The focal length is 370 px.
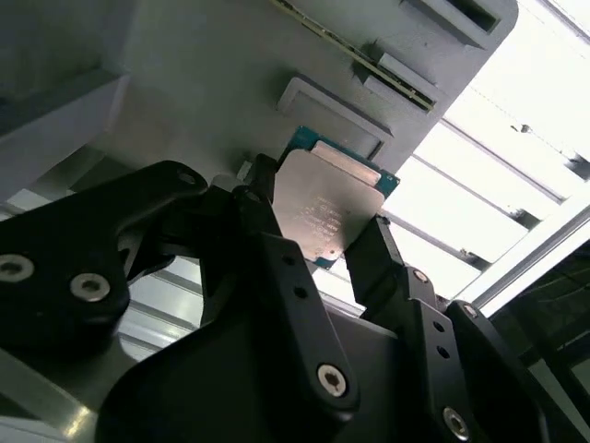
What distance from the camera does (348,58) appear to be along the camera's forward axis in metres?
0.168

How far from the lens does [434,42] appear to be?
16.3 cm

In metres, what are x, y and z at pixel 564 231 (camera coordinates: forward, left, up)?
(0.225, -0.169, -0.007)

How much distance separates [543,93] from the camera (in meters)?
0.182

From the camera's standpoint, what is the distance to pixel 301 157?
13.0cm

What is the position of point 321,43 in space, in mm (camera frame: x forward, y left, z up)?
(165, -13, 80)

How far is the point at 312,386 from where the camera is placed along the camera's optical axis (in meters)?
0.058

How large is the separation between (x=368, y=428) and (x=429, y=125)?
15.7cm

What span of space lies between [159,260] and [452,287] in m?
0.215

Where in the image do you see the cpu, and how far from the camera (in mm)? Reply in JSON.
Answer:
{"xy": [329, 196], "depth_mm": 139}

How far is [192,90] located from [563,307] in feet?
5.406

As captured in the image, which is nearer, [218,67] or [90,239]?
[90,239]

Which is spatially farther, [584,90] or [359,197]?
[584,90]

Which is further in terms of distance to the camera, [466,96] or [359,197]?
[466,96]

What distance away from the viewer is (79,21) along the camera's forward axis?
16.1cm

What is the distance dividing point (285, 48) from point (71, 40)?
0.321 ft

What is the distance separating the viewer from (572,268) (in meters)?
1.240

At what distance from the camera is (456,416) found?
0.067 meters
